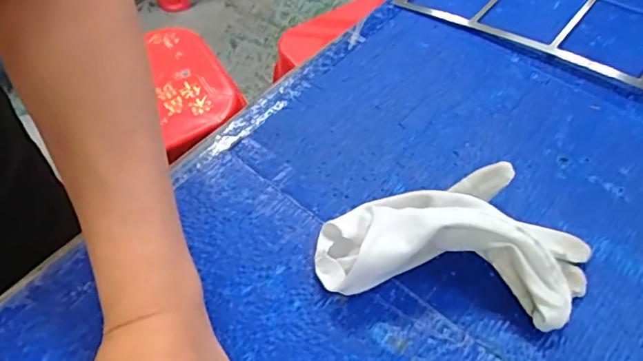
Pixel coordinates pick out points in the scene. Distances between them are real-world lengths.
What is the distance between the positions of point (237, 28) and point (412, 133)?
1.635 metres

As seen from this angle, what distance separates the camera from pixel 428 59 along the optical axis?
43.1 centimetres

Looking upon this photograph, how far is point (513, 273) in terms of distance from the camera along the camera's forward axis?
0.945 feet

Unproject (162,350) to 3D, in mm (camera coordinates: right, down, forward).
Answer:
(-75, 80, 252)

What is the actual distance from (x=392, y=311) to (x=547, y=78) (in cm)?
22.5

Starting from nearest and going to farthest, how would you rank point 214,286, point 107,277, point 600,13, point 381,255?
point 107,277 < point 381,255 < point 214,286 < point 600,13

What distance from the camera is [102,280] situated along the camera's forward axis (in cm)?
26.3

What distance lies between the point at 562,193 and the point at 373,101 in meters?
0.149

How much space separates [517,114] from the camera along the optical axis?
0.392 m

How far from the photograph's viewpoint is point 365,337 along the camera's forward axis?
0.298m

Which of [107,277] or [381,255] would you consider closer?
[107,277]

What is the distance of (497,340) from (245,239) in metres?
0.161

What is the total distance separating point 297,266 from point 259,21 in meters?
1.685

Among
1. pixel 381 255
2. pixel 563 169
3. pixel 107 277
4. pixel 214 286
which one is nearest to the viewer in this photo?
pixel 107 277

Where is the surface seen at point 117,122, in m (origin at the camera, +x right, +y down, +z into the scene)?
(-0.102, -0.029, 0.270)

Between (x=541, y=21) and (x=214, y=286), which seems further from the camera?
(x=541, y=21)

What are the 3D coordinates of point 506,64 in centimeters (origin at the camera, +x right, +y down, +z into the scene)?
(14.4, -9.1, 41.8)

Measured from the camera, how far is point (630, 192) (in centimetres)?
34.3

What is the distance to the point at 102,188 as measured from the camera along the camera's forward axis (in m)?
0.266

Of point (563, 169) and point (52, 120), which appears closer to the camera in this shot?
point (52, 120)

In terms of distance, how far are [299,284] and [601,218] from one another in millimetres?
191

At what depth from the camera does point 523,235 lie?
0.930 feet

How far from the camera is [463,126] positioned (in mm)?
388
